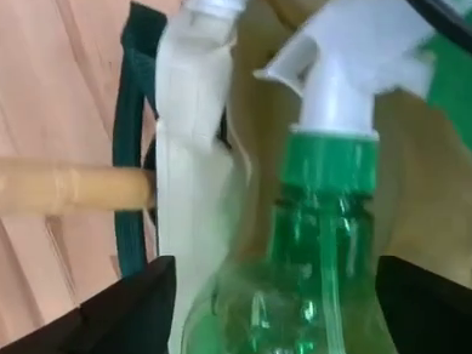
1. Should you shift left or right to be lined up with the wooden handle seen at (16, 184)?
left
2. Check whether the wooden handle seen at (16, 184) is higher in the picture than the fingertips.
yes
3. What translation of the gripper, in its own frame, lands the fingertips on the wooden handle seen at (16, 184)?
left: 7.4 cm / up: 2.3 cm / forward: 0.6 cm
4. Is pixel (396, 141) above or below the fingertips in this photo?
above
